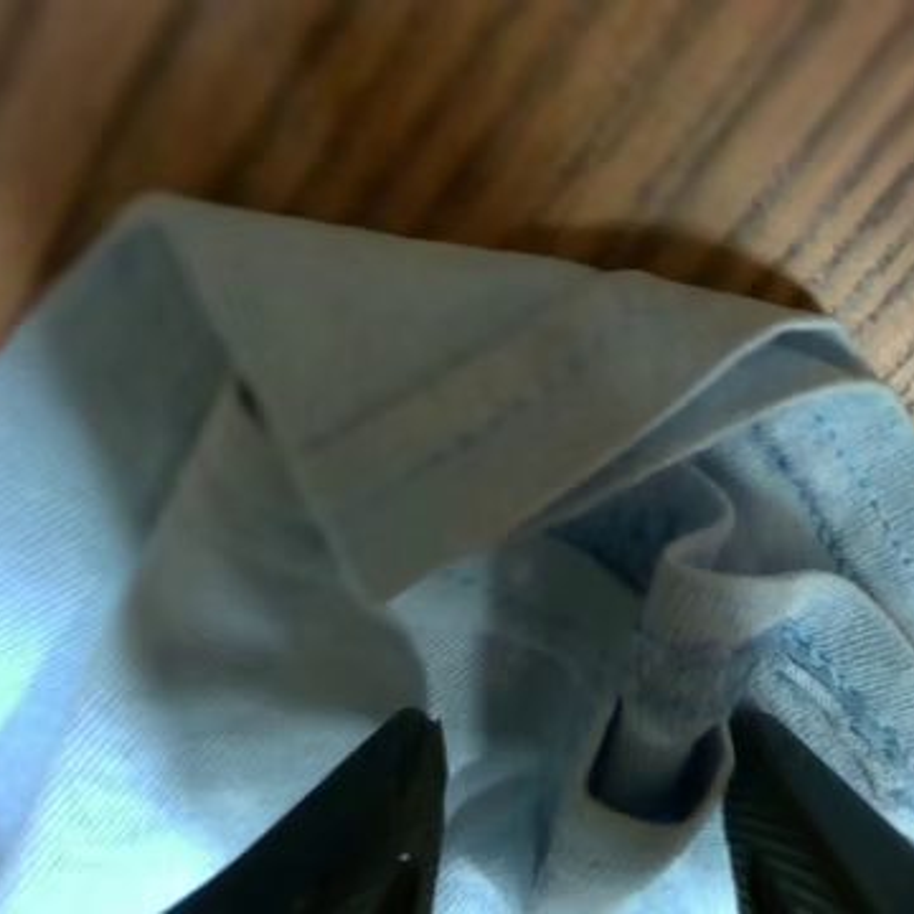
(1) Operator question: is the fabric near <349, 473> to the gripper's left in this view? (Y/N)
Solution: Y.
